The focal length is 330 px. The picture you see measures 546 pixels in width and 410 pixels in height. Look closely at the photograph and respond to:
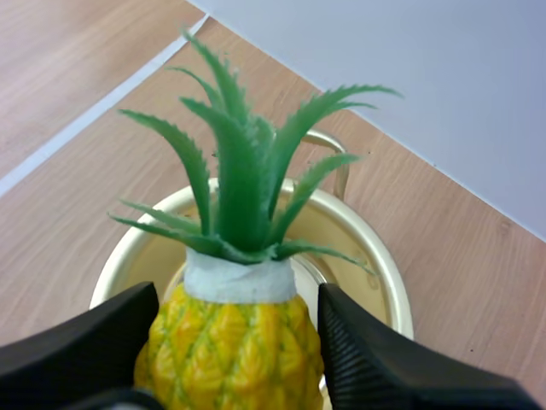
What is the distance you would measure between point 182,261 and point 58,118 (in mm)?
172

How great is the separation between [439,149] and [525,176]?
0.263 ft

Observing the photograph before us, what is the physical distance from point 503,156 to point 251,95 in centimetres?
23.9

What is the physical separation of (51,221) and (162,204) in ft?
0.40

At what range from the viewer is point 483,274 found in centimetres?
26.3

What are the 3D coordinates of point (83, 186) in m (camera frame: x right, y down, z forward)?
(-0.151, -0.017, 0.259)

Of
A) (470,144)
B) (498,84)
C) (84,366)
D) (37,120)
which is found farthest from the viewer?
(498,84)

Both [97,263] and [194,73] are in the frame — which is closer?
[97,263]

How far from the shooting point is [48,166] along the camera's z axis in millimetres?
262

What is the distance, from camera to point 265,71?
12.37 inches

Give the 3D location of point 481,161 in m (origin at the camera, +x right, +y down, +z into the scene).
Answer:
(0.187, -0.043, 0.300)

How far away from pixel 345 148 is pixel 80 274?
231 mm

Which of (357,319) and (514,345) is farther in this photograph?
(514,345)

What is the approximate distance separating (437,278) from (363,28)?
0.26 meters

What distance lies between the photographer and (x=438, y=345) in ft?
0.79

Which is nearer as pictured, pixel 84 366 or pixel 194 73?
pixel 84 366

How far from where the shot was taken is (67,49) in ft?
0.99

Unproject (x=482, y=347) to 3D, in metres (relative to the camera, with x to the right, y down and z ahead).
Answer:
(0.153, 0.103, 0.243)

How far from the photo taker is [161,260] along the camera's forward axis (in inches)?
8.02

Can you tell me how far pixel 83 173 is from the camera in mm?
262

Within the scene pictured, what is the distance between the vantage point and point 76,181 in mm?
259

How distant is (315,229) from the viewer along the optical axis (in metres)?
0.20

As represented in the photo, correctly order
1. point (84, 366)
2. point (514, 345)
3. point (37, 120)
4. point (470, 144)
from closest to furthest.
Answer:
point (84, 366) → point (514, 345) → point (37, 120) → point (470, 144)
